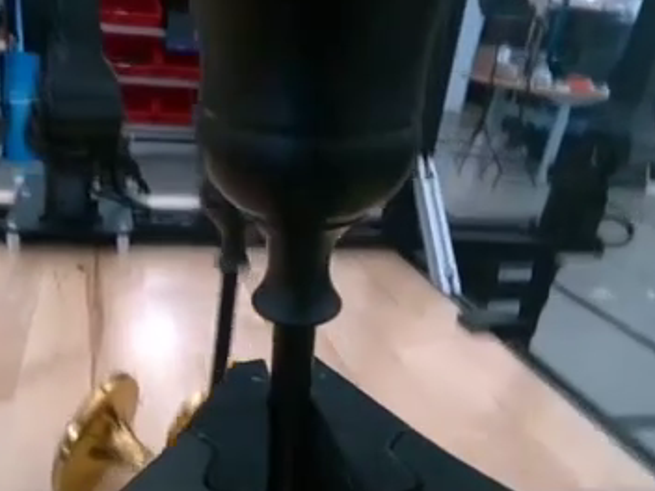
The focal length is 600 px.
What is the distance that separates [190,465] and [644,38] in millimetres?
769

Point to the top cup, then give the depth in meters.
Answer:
(315, 69), 0.071 meters

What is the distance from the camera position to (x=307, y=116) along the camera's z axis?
7.3 centimetres

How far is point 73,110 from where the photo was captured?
20.63 inches

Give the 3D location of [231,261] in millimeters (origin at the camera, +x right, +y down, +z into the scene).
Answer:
(-29, 5, 178)

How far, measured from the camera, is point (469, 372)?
0.47 m

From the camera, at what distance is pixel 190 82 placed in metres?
4.25

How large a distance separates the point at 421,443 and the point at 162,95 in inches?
174.66

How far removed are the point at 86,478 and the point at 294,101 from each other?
0.800 feet

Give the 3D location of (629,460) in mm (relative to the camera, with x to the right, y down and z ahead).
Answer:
(185, 134, 401)

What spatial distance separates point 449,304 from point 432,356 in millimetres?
114

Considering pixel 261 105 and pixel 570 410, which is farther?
pixel 570 410

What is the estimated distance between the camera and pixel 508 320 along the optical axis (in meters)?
0.55

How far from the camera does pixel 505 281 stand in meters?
0.76

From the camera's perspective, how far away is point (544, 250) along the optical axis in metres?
0.77

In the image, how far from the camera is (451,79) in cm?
66.2

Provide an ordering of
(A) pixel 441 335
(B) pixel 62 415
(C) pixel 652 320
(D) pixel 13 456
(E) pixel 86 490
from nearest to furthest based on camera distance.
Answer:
1. (E) pixel 86 490
2. (D) pixel 13 456
3. (B) pixel 62 415
4. (A) pixel 441 335
5. (C) pixel 652 320

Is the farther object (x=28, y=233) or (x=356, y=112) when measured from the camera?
(x=28, y=233)
